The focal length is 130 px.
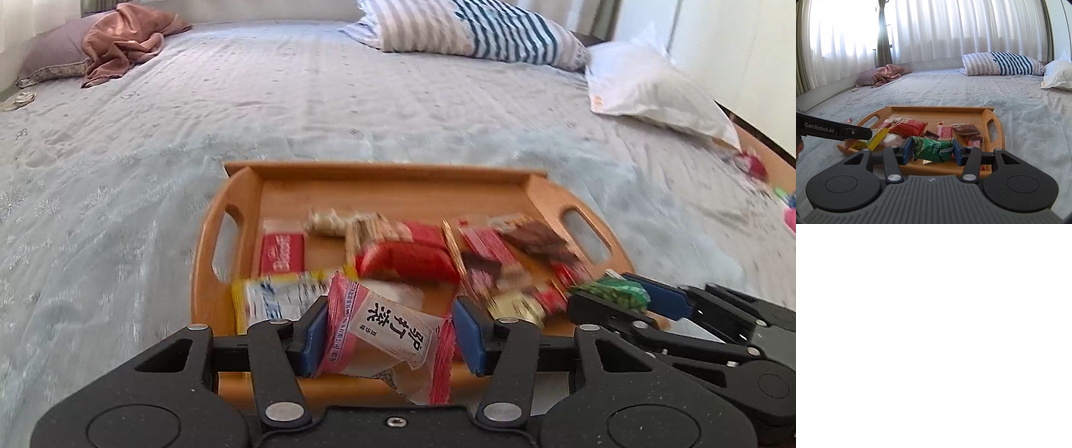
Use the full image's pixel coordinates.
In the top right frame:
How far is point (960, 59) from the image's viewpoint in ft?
4.935

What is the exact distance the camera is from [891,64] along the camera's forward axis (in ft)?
4.858

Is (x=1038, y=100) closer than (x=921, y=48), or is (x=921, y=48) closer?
(x=1038, y=100)

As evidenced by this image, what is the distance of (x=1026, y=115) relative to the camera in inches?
11.85

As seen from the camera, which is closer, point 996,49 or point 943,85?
point 943,85

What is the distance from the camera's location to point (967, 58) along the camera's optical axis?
1138 mm

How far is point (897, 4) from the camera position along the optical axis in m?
1.307

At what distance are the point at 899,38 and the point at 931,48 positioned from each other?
1.551 ft

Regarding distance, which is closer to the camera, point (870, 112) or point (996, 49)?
point (870, 112)

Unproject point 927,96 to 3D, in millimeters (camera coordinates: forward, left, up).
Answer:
(579, 24, 59)

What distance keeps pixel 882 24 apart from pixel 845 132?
1821mm

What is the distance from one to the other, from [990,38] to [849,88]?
5.600ft

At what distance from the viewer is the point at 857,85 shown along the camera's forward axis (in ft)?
4.036

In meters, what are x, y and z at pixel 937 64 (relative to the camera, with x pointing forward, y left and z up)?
(1.601, -0.058, 0.593)

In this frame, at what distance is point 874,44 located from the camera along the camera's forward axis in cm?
143.2

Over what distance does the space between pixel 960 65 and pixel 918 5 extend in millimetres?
1024

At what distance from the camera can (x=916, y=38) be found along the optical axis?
59.92 inches
